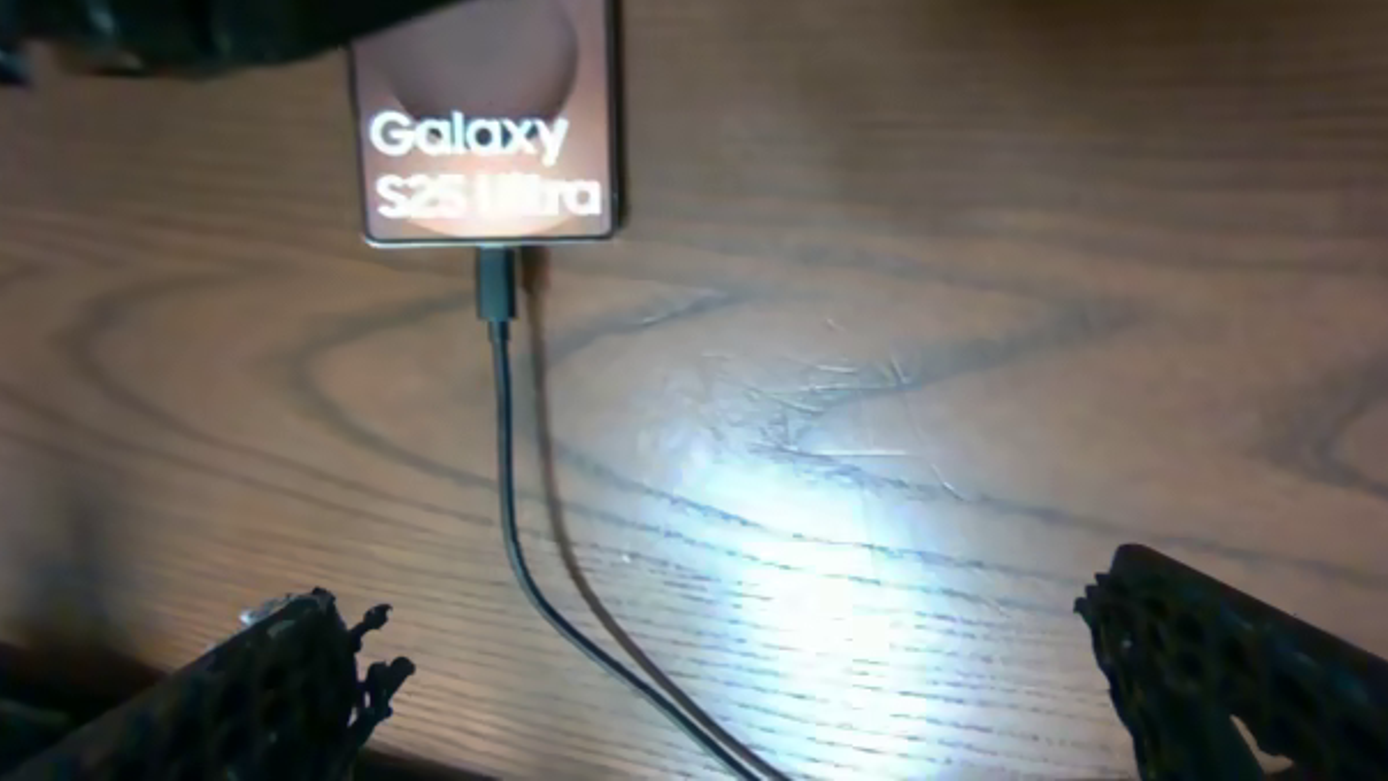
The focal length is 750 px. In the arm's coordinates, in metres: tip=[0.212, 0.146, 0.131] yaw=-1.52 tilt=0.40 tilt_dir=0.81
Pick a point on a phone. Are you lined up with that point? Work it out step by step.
Phone: at (488, 79)
Spot straight below the gripper: (829, 413)
Gap right in the image ≈ -0.103 m
Gap up in the image ≈ 0.101 m
Image right, in the arm's axes = (cos(yaw), sin(yaw)) = (cos(-1.52), sin(-1.52)) = (0.051, -0.999)
Image up, in the arm's axes = (-sin(yaw), cos(yaw)) = (0.999, 0.051)
Move = gap right · image right + gap up · image up = -0.103 · (0.051, -0.999) + 0.101 · (0.999, 0.051) = (0.096, 0.108) m
New position = tip + move = (0.212, 0.146) + (0.096, 0.108) = (0.308, 0.254) m
Length of the move = √(0.096² + 0.108²) = 0.144 m
Lined up (within 0.02 m)? 0.144 ≥ 0.02, so no
